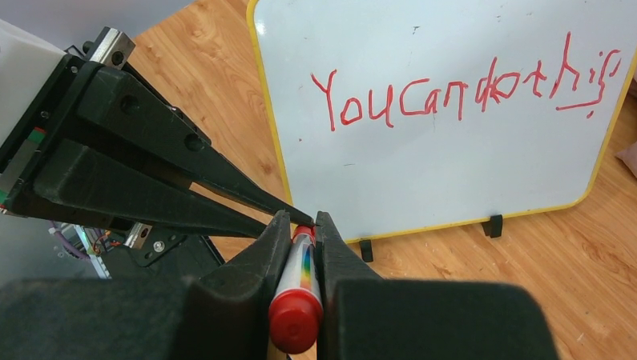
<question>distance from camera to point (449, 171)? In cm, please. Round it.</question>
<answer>37 cm or so.</answer>
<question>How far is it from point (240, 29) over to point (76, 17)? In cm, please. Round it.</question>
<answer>Approximately 26 cm.</answer>
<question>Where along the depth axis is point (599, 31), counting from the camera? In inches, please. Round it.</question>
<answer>12 in or so.</answer>
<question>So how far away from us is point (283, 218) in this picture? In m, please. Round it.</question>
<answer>The camera is 0.13 m from point (283, 218).</answer>
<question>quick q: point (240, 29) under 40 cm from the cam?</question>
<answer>No.</answer>
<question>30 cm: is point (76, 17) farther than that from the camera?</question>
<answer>Yes.</answer>
